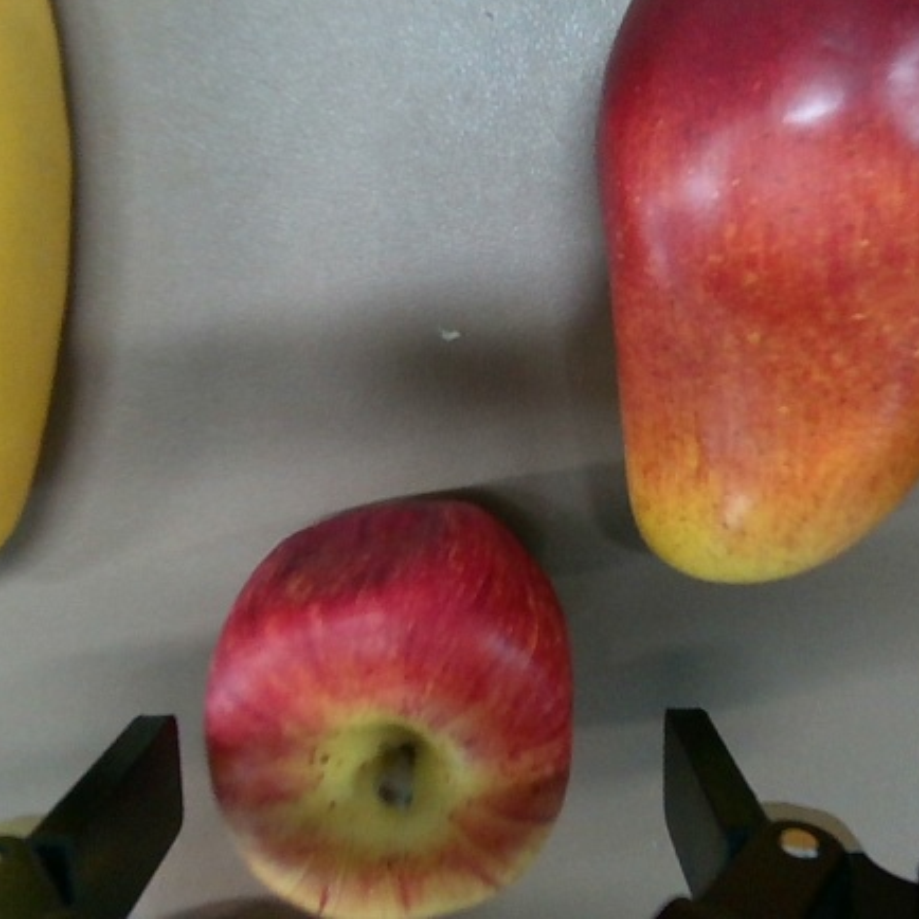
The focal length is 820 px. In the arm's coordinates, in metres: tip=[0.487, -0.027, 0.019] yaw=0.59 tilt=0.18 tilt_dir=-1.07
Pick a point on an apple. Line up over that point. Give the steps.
Apple: at (390, 708)
Going straight down, the gripper lands at: (427, 730)
Gap right in the picture ≈ -0.003 m
Gap up in the picture ≈ 0.025 m
Picture right, in the arm's axes = (cos(yaw), sin(yaw)) = (cos(0.59), sin(0.59)) = (0.831, 0.556)
Picture up, in the arm's axes = (-sin(yaw), cos(yaw)) = (-0.556, 0.831)
Move = gap right · picture right + gap up · picture up = -0.003 · (0.831, 0.556) + 0.025 · (-0.556, 0.831) = (-0.016, 0.019) m
New position = tip + move = (0.487, -0.027) + (-0.016, 0.019) = (0.471, -0.008) m
Distance to move = √((-0.016)² + 0.019²) = 0.025 m
Lined up to begin with (within 0.02 m)? 0.025 ≥ 0.02, so no
